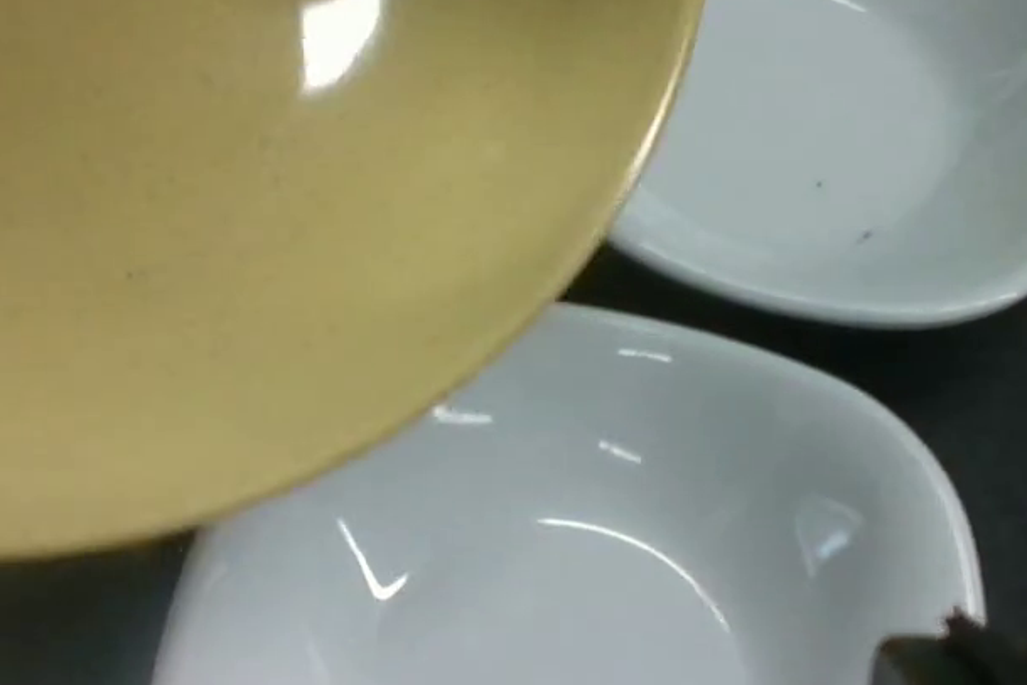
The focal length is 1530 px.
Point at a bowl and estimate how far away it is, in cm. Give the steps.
Pixel: (513, 653)
Endpoints: (171, 617), (943, 617)
Span in the image = 943 - 171 = 772 px
True span ~ 12.6 cm
Depth = focal length * true span / span in the image = 1530 * 12.6 / 772 = 25.0 cm
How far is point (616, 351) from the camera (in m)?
0.267
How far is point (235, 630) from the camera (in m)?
0.253
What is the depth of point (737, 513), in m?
0.272
